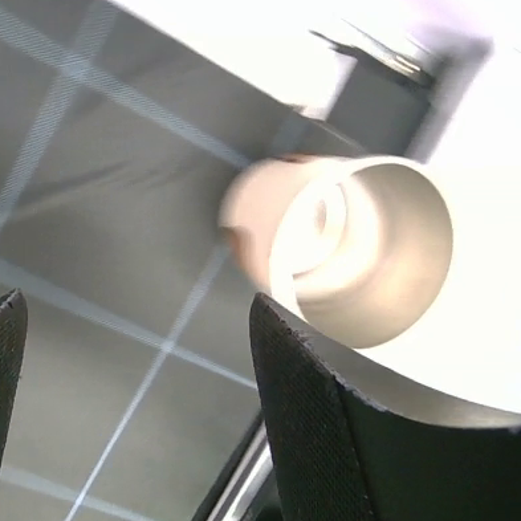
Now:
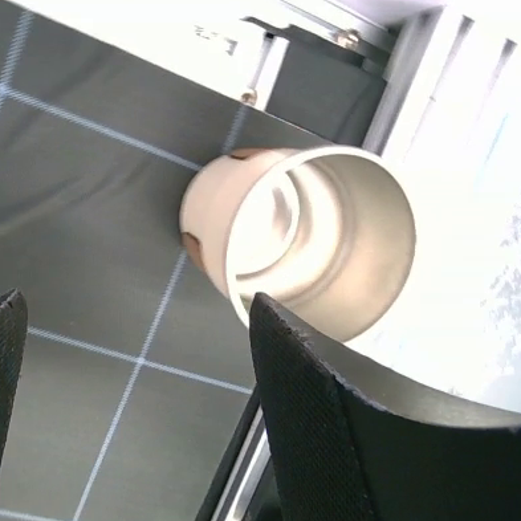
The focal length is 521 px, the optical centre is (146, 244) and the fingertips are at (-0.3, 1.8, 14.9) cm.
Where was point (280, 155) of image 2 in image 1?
[331, 161]
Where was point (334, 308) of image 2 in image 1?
[369, 313]
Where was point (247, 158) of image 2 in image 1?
[298, 161]
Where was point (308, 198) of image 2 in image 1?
[353, 210]
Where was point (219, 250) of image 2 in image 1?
[264, 247]
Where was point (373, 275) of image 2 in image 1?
[409, 283]
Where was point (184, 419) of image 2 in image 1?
[201, 410]
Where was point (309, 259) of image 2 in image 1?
[350, 265]
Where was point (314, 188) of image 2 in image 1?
[360, 202]
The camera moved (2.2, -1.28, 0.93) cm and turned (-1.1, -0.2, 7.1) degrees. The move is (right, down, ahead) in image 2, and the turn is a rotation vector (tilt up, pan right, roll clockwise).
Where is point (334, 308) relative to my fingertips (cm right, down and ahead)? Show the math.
Same point in image 1: (369, 313)
Lens distortion: small
With the camera's turn undone = (369, 313) rotated by (1.1, 0.2, -7.1) degrees = (377, 275)
Disparity in x = 377 − 334 = 43 px
Pixels from centre = 377 − 146 = 231 px
Depth = (focal length × move right − pixels from centre × move ahead) / disparity = (521 × 2.2 − 231 × 0.93) / 43 = (1146.2 − 214.83) / 43 = 931.37 / 43 = 21.7 cm
Right of the camera = (x − centre x) × depth / focal length = (334 − 146) × 21.7 / 521 = 7.8 cm
Down from the camera = (y − centre y) × depth / focal length = (308 − 244) × 21.7 / 521 = 2.7 cm
From the fingertips = (right, down, depth) − fingertips = (7.8, 2.7, 21.7) − (-0.3, 1.8, 14.9) = (8.1, 0.9, 6.8) cm
Between the fingers? no
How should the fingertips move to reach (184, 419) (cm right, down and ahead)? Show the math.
Same point in image 1: (201, 410)
Lens distortion: small
With the camera's turn undone = (201, 410) rotated by (1.1, 0.2, -7.1) degrees = (222, 391)
Disparity in x = 222 − 184 = 38 px
Pixels from centre = 222 − 146 = 76 px
Depth = (focal length × move right − pixels from centre × move ahead) / disparity = (521 × 2.2 − 76 × 0.93) / 38 = (1146.2 − 70.68) / 38 = 1075.52 / 38 = 28.3 cm
Right of the camera = (x − centre x) × depth / focal length = (184 − 146) × 28.3 / 521 = 2.1 cm
Down from the camera = (y − centre y) × depth / focal length = (419 − 244) × 28.3 / 521 = 9.5 cm
From the fingertips = (right, down, depth) − fingertips = (2.1, 9.5, 28.3) − (-0.3, 1.8, 14.9) = (2.4, 7.7, 13.4) cm
Between the fingers? no
